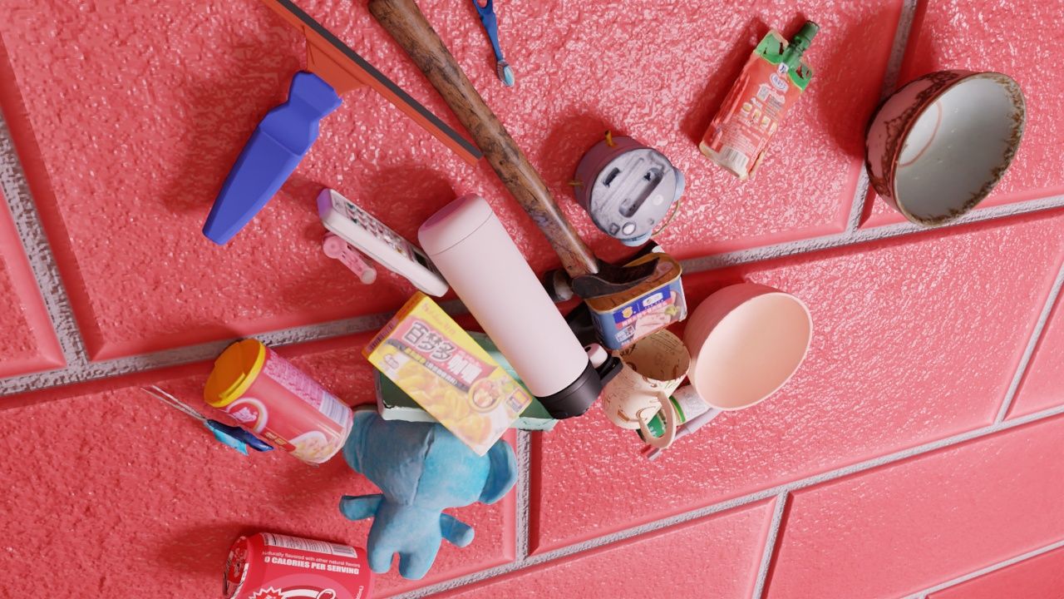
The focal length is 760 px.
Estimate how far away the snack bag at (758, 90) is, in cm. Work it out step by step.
Edges: (810, 20), (721, 167)
Actual size across the view ≈ 16.4 cm
Apparent size = √((810 − 721)² + (167 − 20)²) = 172 px
Depth = focal length × actual size ÷ apparent size = 760 × 16.4 ÷ 172 = 72.5 cm
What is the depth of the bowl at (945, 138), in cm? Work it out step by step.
Edges: (865, 143), (1020, 143)
Actual size across the view ≈ 15.9 cm
Apparent size = 1020 − 865 = 155 px
Depth = focal length × actual size ÷ apparent size = 760 × 15.9 ÷ 155 = 78.0 cm
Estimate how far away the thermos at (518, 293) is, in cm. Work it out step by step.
Edges: (437, 211), (594, 403)
Actual size across the view ≈ 22.8 cm
Apparent size = √((594 − 437)² + (403 − 211)²) = 248 px
Depth = focal length × actual size ÷ apparent size = 760 × 22.8 ÷ 248 = 69.9 cm
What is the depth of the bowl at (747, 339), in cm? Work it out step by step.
Edges: (682, 338), (811, 338)
Actual size across the view ≈ 14.3 cm
Apparent size = 811 − 682 = 129 px
Depth = focal length × actual size ÷ apparent size = 760 × 14.3 ÷ 129 = 84.2 cm
